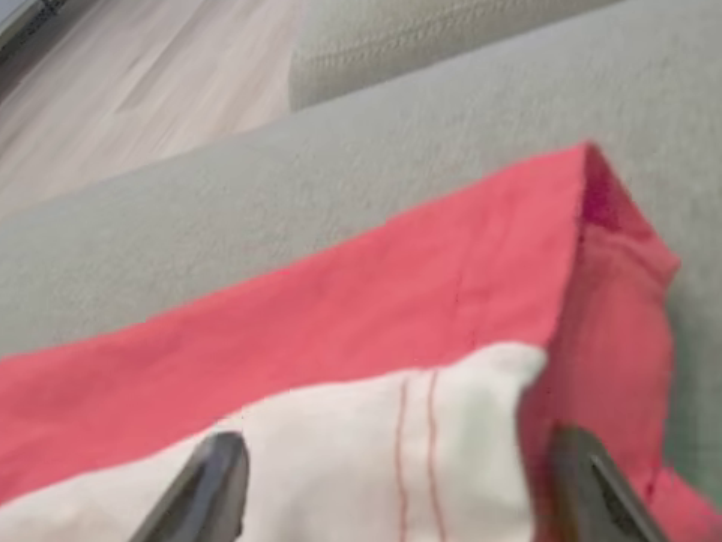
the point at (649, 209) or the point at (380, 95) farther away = the point at (380, 95)
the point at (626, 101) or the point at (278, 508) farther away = the point at (626, 101)
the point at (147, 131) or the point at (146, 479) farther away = the point at (147, 131)
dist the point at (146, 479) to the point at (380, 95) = 23cm
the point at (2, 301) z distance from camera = 34cm
